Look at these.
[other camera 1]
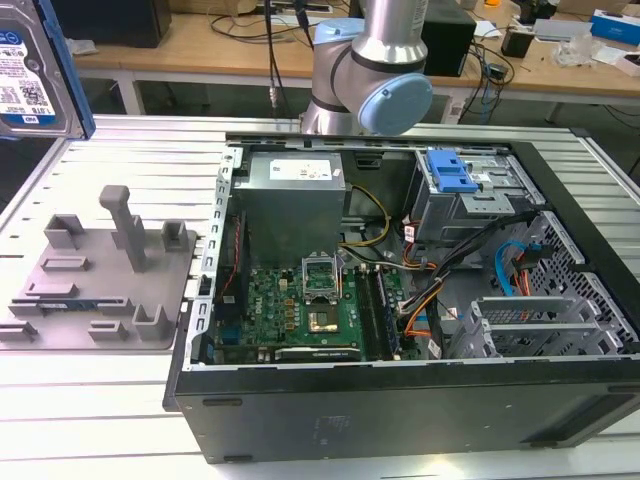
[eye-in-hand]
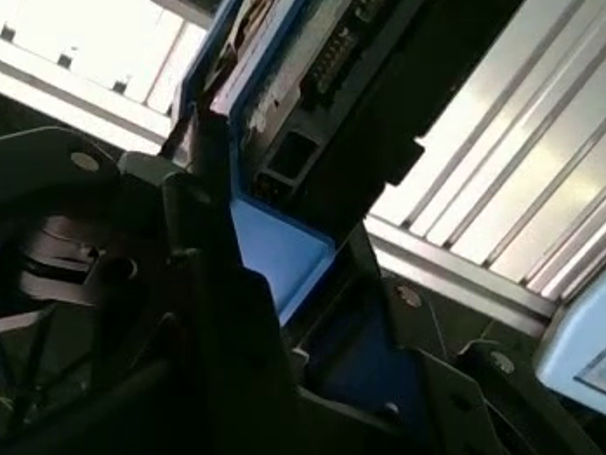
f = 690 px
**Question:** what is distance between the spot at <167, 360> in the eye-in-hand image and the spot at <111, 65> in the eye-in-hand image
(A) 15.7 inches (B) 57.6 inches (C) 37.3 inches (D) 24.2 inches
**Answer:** (A) 15.7 inches

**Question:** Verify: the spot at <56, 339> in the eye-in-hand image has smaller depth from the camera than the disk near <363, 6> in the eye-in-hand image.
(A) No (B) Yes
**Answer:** (A) No

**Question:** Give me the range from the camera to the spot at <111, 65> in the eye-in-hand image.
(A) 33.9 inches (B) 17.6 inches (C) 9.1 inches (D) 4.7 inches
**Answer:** (B) 17.6 inches

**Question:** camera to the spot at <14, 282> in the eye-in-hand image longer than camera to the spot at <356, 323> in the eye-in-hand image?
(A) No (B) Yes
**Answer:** (A) No

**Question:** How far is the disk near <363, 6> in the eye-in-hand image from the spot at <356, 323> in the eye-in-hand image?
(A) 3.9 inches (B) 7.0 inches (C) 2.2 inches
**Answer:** (C) 2.2 inches

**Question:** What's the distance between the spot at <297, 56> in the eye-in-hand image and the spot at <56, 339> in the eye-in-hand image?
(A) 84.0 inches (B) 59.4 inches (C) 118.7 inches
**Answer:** (B) 59.4 inches

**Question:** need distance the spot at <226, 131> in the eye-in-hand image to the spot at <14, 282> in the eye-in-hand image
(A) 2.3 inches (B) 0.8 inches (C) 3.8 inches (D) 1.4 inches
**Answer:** (A) 2.3 inches

